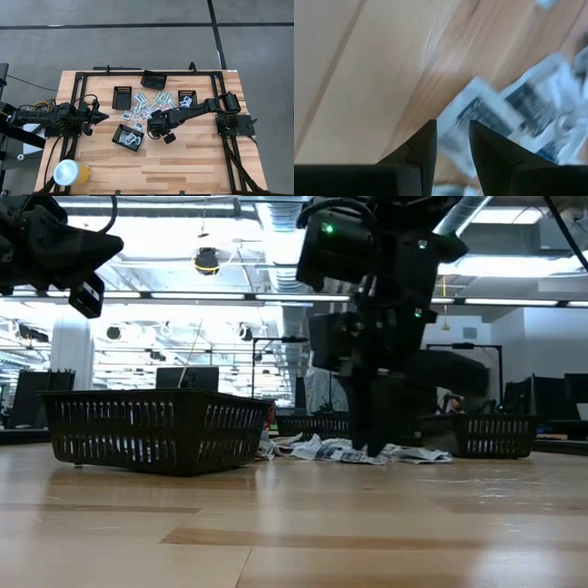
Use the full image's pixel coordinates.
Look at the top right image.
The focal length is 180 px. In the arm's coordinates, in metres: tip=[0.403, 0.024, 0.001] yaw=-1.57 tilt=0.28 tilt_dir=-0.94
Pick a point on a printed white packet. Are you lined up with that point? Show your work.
Printed white packet: at (472, 109)
Spot straight below the gripper: (449, 121)
Error right in the image ≈ 0.016 m
Error up in the image ≈ 0.008 m
Image right, in the arm's axes = (cos(yaw), sin(yaw)) = (cos(-1.57), sin(-1.57)) = (0.001, -1.000)
Image up, in the arm's axes = (-sin(yaw), cos(yaw)) = (1.000, 0.001)
Move = error right × image right + error up × image up = 0.016 × (0.001, -1.000) + 0.008 × (1.000, 0.001) = (0.008, -0.016) m
Target = tip + move = (0.403, 0.024) + (0.008, -0.016) = (0.411, 0.008) m
Length of the move = √(0.008² + (-0.016)²) = 0.018 m
Lined up (within 0.02 m)? 0.018 < 0.02, so yes
